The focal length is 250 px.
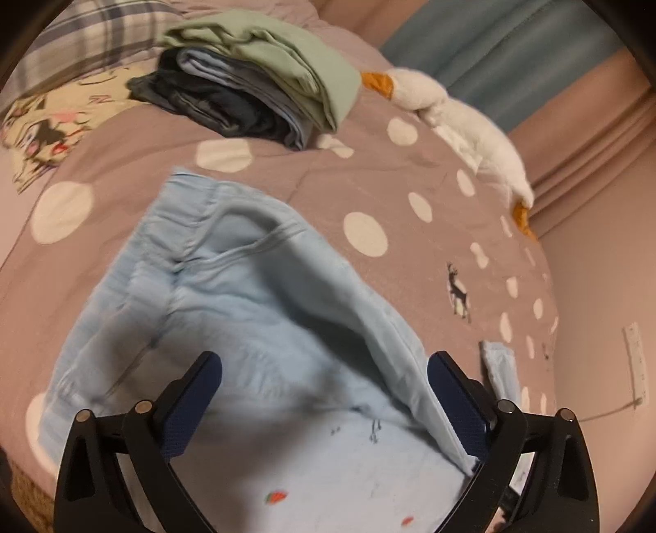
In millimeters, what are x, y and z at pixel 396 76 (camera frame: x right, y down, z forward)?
(188, -559, 505)

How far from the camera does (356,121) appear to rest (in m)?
0.419

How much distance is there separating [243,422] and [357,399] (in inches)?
3.50

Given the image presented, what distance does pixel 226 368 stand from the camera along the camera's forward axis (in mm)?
142

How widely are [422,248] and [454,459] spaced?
0.304 m

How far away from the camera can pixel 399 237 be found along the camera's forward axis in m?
0.348

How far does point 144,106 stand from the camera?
0.602 ft

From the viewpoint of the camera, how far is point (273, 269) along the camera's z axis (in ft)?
0.485

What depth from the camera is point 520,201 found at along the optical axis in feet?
2.095

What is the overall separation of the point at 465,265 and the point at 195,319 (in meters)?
0.460

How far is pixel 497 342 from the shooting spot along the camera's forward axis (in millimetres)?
372

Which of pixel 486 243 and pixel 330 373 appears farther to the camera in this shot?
pixel 486 243

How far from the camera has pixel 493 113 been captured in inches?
33.45

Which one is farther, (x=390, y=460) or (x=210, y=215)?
(x=390, y=460)

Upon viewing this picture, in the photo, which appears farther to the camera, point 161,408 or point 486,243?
point 486,243

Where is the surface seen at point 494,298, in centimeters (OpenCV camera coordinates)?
(36.1, 3.9, 46.1)

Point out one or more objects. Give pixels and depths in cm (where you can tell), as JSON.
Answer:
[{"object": "elastic waistband", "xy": [181, 197], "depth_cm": 12.2}, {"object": "patterned yellow garment", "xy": [44, 127]}, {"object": "white plush goose", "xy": [463, 122], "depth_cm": 58.3}, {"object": "pants", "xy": [253, 294], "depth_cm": 16.7}]

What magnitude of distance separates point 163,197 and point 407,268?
291 millimetres
